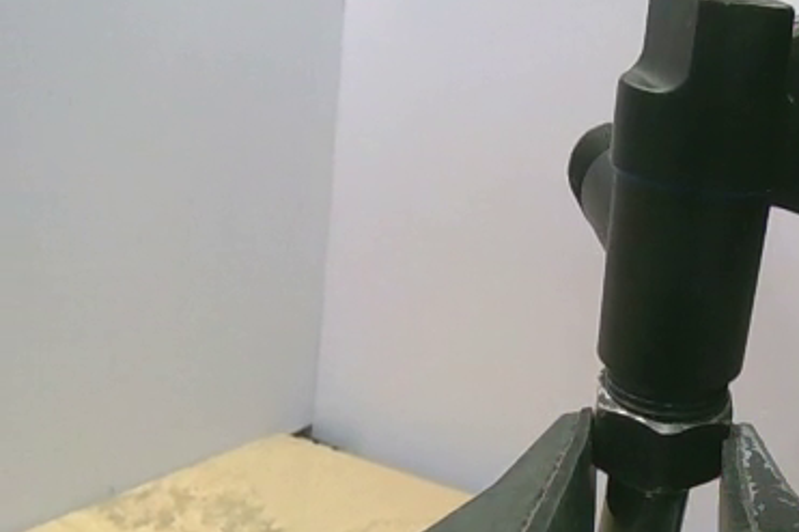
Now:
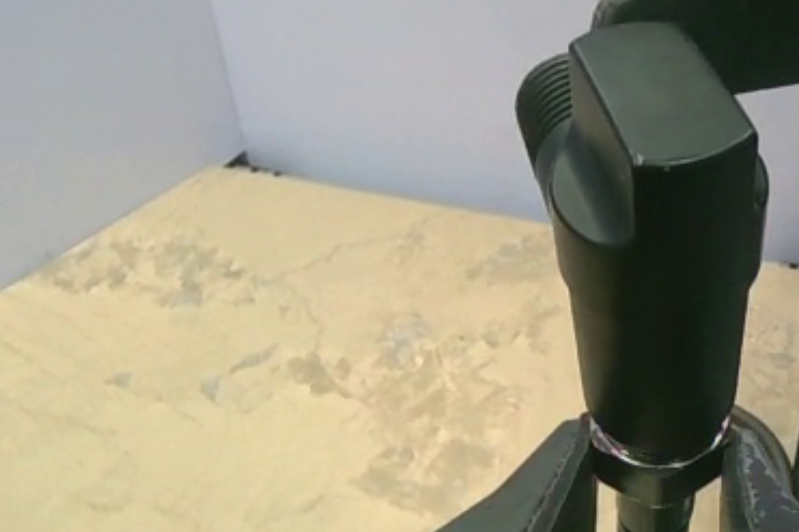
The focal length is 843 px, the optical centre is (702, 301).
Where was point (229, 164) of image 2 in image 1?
[293, 434]
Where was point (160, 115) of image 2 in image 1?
[250, 380]
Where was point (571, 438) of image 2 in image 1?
on the gripper
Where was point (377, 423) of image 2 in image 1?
out of view
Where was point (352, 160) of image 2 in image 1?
[405, 445]
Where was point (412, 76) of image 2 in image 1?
[479, 376]
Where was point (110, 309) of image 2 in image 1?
out of view
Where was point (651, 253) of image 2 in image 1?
moved
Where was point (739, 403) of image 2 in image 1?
out of view
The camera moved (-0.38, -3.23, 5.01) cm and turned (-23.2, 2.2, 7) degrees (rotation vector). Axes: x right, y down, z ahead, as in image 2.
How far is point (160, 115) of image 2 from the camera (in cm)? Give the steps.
Same point in image 1: (250, 380)
Lens distortion: too large to triangulate
Depth: about 86.6 cm
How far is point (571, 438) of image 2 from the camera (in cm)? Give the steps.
Same point in image 1: it moves with the camera, so can't triangulate
Depth: about 12.9 cm
